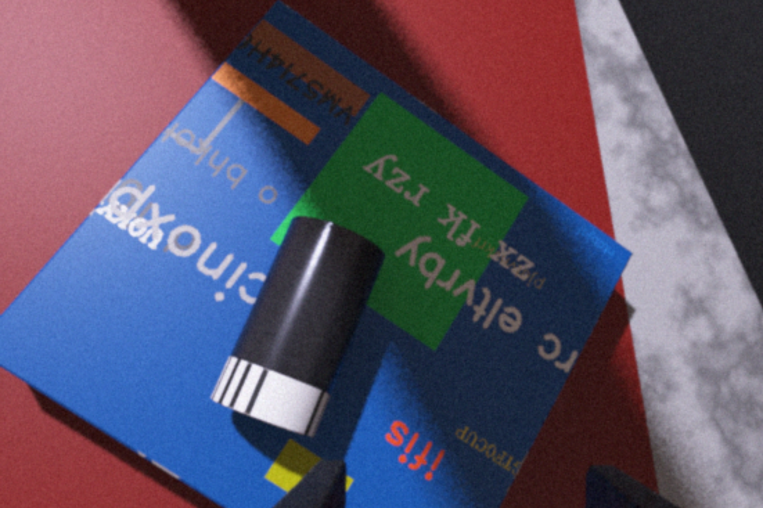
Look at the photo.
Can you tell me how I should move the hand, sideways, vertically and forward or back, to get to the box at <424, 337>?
Head 0.8 centimetres to the left, 1.6 centimetres up and 11.1 centimetres forward.
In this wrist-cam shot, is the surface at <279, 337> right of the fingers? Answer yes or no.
no
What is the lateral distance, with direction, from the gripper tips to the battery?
About 4.4 centimetres to the left.
